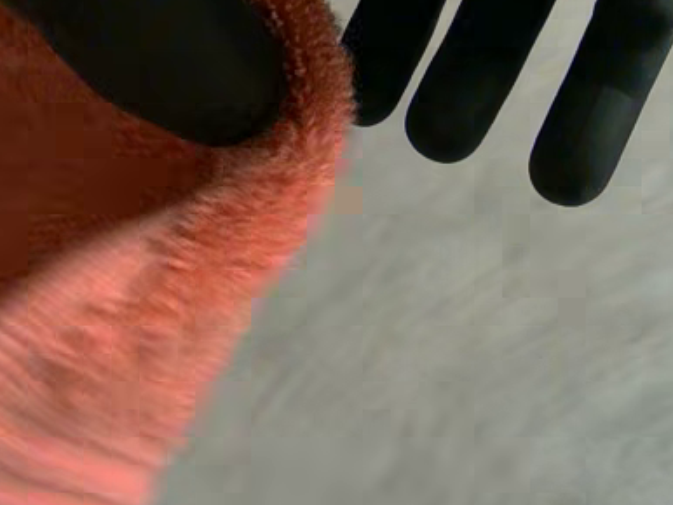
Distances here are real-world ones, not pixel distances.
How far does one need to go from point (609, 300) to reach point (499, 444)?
139mm

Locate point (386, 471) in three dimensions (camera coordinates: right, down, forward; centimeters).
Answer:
(3.6, 15.7, 51.5)

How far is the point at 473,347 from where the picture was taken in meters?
0.520

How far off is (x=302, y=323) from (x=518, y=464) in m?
0.194

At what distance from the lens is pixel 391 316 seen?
51.2 centimetres

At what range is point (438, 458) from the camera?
519 mm

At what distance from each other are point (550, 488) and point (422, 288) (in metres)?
0.179

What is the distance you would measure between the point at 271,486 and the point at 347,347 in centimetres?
11.1

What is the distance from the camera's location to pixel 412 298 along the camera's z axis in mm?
513

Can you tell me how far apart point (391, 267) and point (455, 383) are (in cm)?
9.9

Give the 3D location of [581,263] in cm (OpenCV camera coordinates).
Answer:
(18.9, 0.8, 52.8)

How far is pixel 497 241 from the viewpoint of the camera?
1.700ft

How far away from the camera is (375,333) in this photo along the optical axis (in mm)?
511

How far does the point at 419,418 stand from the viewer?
0.516 metres

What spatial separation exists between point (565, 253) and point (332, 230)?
0.595ft

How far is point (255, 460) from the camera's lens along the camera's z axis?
1.654 ft

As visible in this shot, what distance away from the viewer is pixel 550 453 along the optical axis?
0.529m

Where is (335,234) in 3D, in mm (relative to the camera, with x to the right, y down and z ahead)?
(0, -14, 504)
